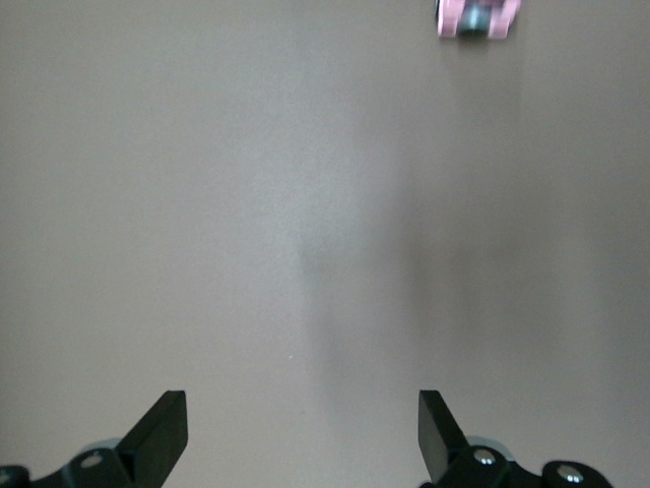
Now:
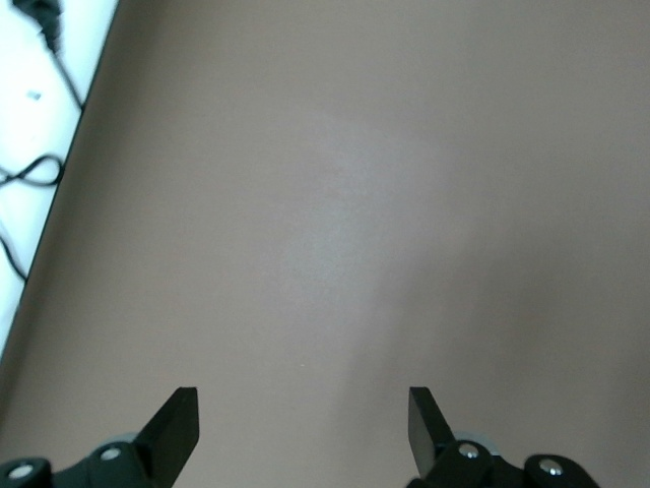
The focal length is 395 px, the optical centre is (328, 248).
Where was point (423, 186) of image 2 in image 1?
[341, 77]
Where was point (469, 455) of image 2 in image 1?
on the gripper
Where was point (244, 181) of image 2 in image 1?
[119, 162]
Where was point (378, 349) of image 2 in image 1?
[366, 301]
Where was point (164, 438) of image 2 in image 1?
on the gripper
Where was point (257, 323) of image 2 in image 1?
[208, 331]
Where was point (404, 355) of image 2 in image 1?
[400, 295]
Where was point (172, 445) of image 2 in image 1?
on the gripper
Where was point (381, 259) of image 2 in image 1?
[326, 190]
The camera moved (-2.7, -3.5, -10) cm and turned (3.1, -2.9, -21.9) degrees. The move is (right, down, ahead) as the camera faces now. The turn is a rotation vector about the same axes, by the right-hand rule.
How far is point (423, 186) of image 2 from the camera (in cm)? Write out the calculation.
In image 1: (341, 77)
Lens distortion: small
Corrected for the turn = (341, 77) rotated by (-3.1, 2.9, 21.9) degrees = (418, 121)
Parallax in y = 121 - 186 = -65 px
Pixels from centre = 121 - 248 = -127 px
Depth = (focal length * move down - pixels from centre * move ahead) / parallax = (395 * (-3.5) - (-127) * (-10)) / (-65) = (-1382.5 - 1270) / (-65) = -2652.5 / (-65) = 40.8 cm
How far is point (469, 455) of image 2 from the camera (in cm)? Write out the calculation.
In image 1: it moves with the camera, so can't triangulate
Depth by eye ~ 10.3 cm
